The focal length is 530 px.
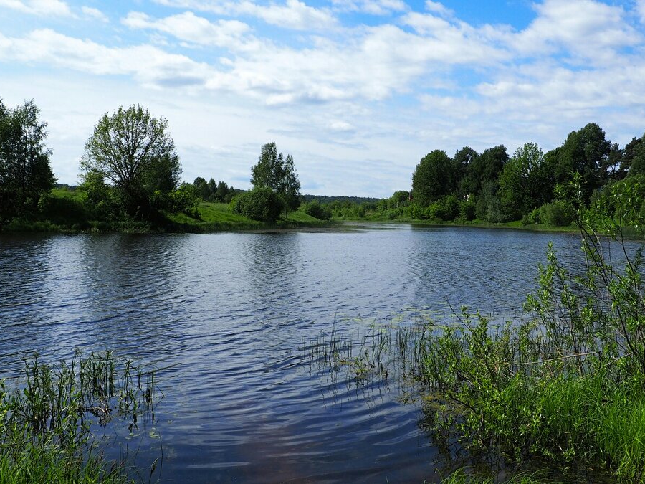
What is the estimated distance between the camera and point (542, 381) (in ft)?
34.6

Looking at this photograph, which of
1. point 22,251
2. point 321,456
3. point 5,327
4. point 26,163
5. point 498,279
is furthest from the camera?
point 26,163

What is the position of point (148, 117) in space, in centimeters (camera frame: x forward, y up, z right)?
(7981, 1836, -2542)

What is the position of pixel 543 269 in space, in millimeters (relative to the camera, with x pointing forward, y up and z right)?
(12042, -643, 5210)

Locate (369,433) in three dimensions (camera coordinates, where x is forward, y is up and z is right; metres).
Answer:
(10.81, -3.94, 0.98)

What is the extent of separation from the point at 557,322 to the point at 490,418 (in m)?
10.8

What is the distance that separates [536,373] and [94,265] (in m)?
32.4

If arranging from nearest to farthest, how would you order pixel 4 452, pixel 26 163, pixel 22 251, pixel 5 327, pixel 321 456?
pixel 4 452
pixel 321 456
pixel 5 327
pixel 22 251
pixel 26 163

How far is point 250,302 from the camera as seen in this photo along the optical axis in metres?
26.2

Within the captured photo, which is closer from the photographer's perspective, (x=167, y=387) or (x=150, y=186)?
(x=167, y=387)

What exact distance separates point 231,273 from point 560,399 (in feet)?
95.4

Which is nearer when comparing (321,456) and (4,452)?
(4,452)

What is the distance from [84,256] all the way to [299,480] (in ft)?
125

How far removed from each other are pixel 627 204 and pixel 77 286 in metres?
26.9

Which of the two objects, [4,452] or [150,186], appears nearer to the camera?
[4,452]

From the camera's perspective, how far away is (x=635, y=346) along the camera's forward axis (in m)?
10.2

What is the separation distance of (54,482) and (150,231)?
238ft

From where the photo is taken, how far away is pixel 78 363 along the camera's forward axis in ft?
51.1

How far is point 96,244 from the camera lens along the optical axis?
52483mm

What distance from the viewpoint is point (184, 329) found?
20.2 metres

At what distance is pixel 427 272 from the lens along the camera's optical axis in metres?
38.1

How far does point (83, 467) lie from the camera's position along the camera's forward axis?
881 cm

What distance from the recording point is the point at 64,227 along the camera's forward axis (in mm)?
69059
